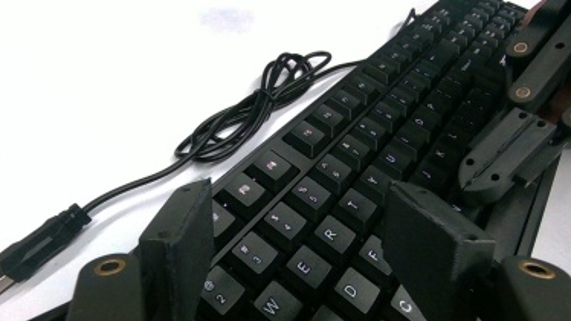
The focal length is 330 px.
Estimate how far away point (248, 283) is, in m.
0.124
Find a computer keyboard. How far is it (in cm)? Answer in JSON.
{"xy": [307, 304], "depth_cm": 12.1}
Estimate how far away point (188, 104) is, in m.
0.205
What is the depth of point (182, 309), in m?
0.070
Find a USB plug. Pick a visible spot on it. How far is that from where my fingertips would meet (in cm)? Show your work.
Where the fingertips would meet: at (298, 205), depth ≈ 11.4 cm
USB plug: at (28, 254), depth ≈ 12.9 cm
Forward = object depth - fingertip depth = 12.9 - 11.4 = 1.5 cm
Right of the fingertips ≈ -10.4 cm
Down from the fingertips ≈ 2.0 cm
Distance = sqrt(forward^2 + right^2 + down^2) = sqrt(1.5^2 + (-10.4)^2 + 2.0^2) = 10.7 cm
